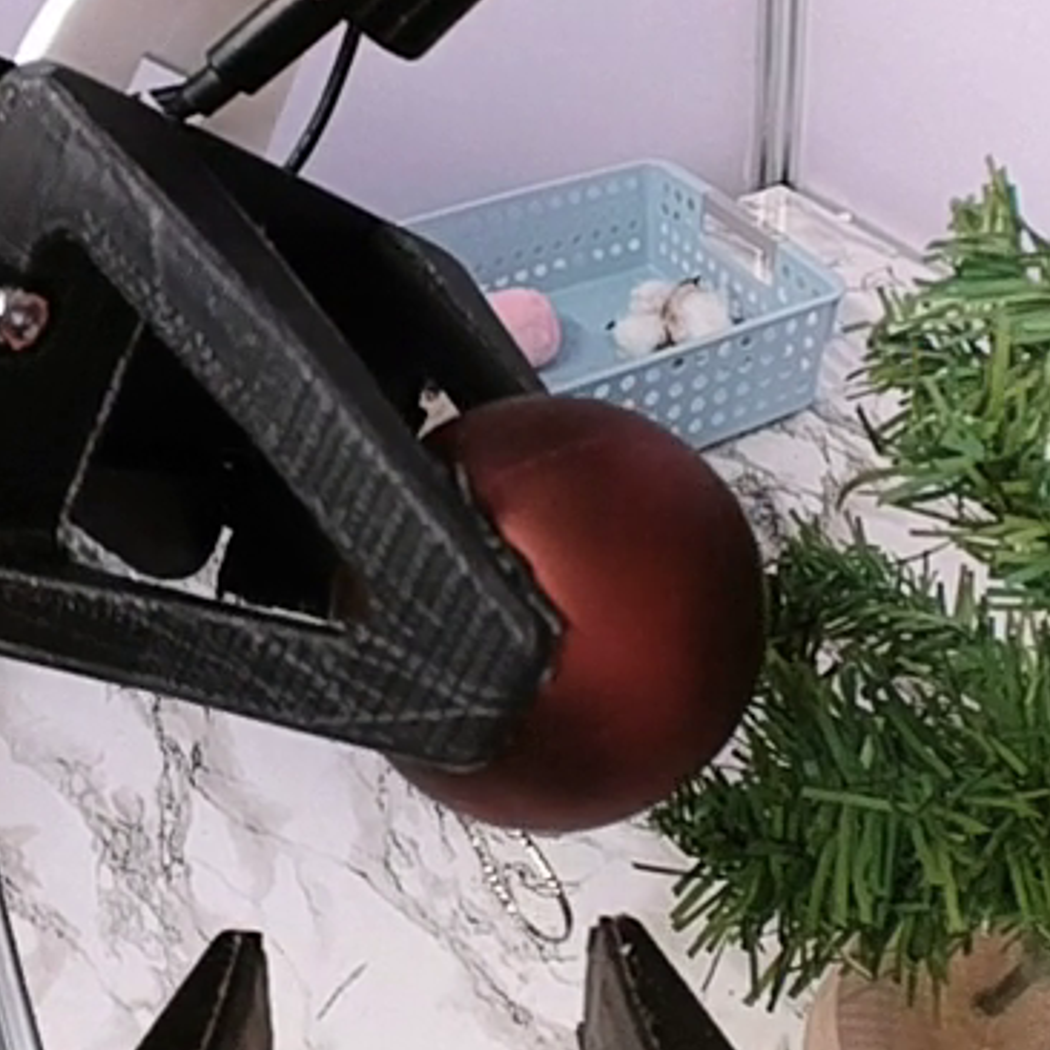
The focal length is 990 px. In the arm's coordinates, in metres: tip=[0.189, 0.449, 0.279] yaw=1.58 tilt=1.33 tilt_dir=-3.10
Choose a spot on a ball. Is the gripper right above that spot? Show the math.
Ball: at (601, 609)
Spot straight below the gripper: below the picture
Gap right in the picture ≈ 0.019 m
Gap up in the picture ≈ 0.019 m
Picture right, in the arm's axes = (cos(yaw), sin(yaw)) = (cos(1.58), sin(1.58)) = (-0.009, 1.000)
Picture up, in the arm's axes = (-sin(yaw), cos(yaw)) = (-1.000, -0.009)
Move = gap right * picture right + gap up * picture up = 0.019 * (-0.009, 1.000) + 0.019 * (-1.000, -0.009) = (-0.019, 0.019) m
Target = tip + move = (0.189, 0.449) + (-0.019, 0.019) = (0.170, 0.468) m
Distance to move = sqrt((-0.019)^2 + 0.019^2) = 0.027 m
Lined up (within 0.02 m)? 0.027 >= 0.02, so no
